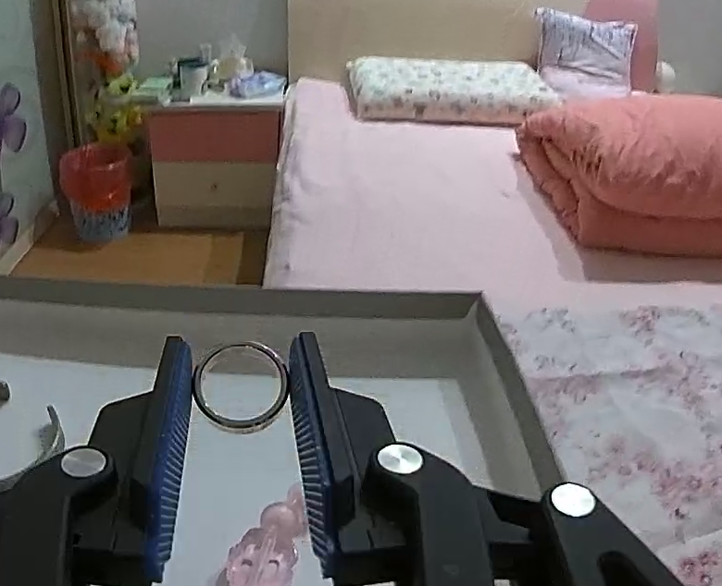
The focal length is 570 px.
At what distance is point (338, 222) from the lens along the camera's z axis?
1.07 meters

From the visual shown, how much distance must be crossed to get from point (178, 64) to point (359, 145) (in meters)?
0.84

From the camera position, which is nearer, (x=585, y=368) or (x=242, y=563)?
(x=242, y=563)

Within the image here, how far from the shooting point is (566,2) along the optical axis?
1.81 metres

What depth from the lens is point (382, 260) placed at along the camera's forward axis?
3.184 ft

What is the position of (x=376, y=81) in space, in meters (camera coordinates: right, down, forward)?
(0.059, -0.622, 1.624)

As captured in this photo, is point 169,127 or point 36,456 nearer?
point 36,456

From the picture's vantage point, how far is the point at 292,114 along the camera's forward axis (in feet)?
5.35

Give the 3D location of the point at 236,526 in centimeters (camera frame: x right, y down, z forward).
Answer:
(-4.0, 8.4, 18.8)

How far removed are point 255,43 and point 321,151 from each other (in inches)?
31.11

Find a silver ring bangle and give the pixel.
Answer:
(241,386)

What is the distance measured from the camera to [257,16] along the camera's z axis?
1834 mm

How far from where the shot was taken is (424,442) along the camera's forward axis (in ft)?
0.76

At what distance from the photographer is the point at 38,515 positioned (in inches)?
2.40

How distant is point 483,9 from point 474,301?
6.151 ft

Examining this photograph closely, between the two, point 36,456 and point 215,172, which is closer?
point 36,456

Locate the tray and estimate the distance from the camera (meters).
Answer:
(500,360), 0.240 meters

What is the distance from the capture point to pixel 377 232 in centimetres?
105.1

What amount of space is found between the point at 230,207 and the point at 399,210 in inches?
35.38
